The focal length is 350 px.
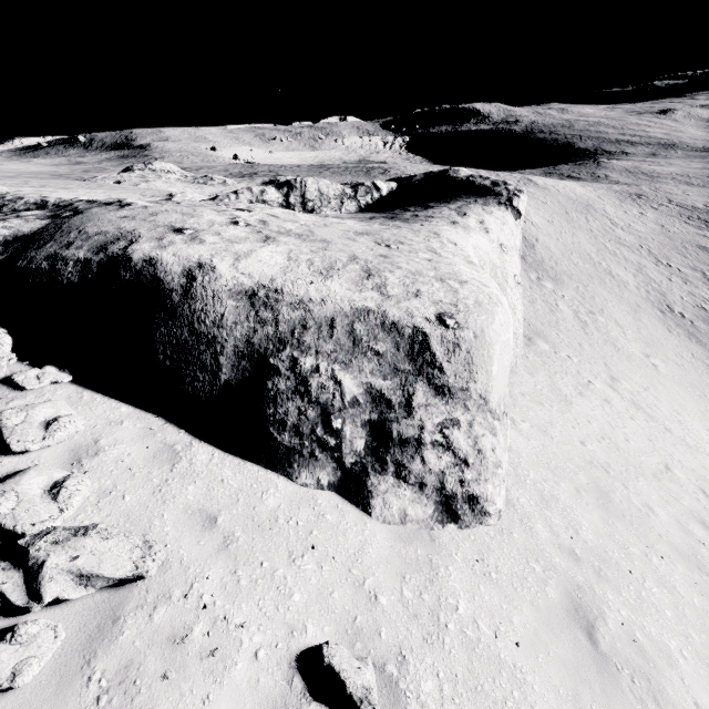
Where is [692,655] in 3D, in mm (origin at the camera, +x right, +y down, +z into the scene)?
(5064, 4501, 5305)

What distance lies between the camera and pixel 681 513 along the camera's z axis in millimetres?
9055

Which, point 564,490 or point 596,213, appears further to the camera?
point 596,213

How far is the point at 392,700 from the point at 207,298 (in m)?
6.18

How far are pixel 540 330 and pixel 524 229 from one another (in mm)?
19952

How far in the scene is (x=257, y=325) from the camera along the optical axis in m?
6.39

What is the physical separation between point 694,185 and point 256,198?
9122cm

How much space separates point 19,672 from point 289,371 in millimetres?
4359

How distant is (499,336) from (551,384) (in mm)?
9258

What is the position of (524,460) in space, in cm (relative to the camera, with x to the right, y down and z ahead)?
(417, 259, 869)

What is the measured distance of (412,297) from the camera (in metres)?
7.18

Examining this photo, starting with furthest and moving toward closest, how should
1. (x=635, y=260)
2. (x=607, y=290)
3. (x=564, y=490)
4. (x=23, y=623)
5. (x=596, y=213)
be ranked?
(x=596, y=213)
(x=635, y=260)
(x=607, y=290)
(x=564, y=490)
(x=23, y=623)

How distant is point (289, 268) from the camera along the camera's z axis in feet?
23.2

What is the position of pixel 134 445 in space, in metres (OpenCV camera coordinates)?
(-3.42, 1.42, 5.51)

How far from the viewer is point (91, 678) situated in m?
3.21

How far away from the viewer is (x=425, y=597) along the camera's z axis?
15.6ft

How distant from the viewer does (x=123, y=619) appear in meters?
3.64

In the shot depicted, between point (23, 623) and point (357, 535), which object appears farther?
point (357, 535)

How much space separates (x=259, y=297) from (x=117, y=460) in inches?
134

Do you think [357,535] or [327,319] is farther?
[327,319]

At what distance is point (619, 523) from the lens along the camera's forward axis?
768 centimetres

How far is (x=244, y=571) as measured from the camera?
438 cm

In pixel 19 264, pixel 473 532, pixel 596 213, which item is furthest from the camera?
pixel 596 213
